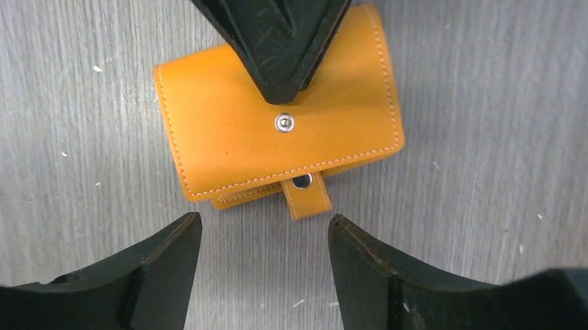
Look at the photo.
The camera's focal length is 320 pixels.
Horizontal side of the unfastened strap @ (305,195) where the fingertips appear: left
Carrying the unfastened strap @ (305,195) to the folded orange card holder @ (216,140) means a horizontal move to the left in the frame.
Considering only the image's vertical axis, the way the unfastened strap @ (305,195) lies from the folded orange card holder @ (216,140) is down.
